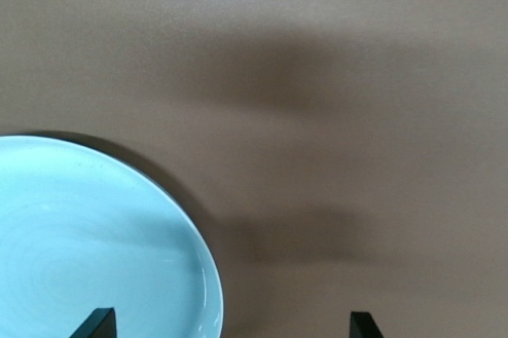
<question>What's the move from fingertips to the plate at (50, 231), per gripper axis?</question>
<answer>106 mm to the left / 22 mm up / 60 mm forward</answer>
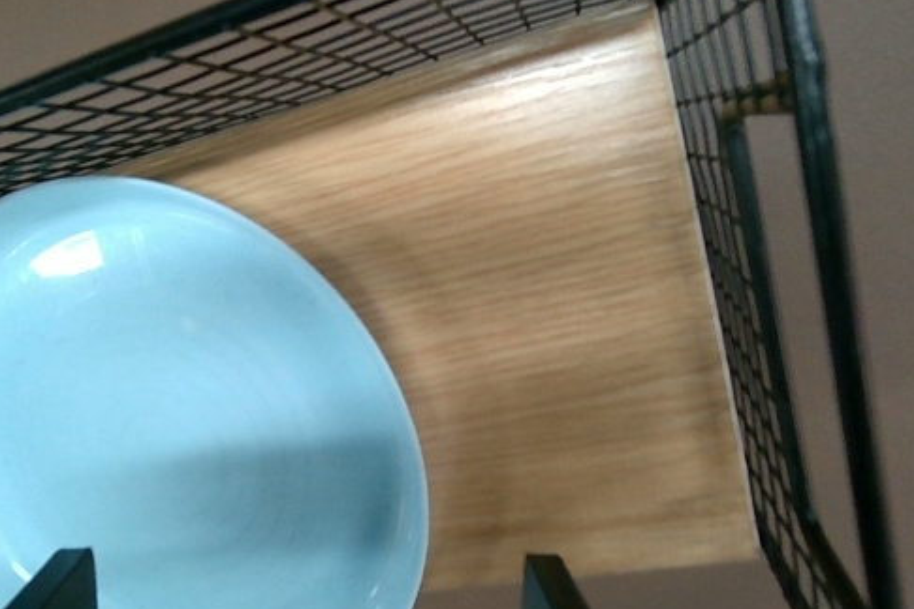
<question>What's the move from fingertips to the plate at (128, 378), per gripper axis?</question>
<answer>62 mm to the left / 30 mm up / 65 mm forward</answer>
